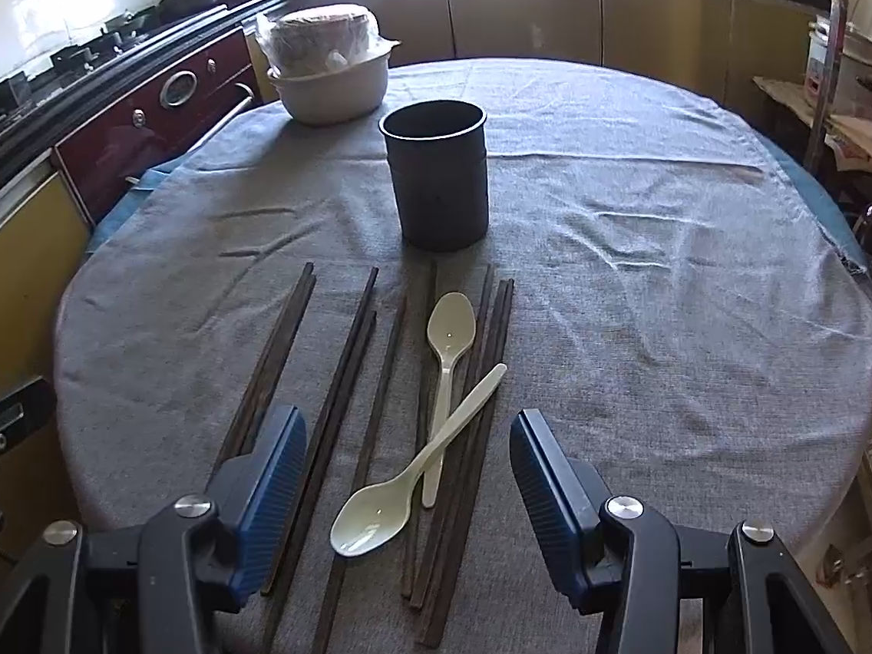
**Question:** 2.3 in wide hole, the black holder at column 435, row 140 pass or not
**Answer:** no

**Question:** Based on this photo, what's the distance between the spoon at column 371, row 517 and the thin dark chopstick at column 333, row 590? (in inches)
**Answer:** 1.7

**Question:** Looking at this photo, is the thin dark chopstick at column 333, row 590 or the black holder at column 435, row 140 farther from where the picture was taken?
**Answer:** black holder

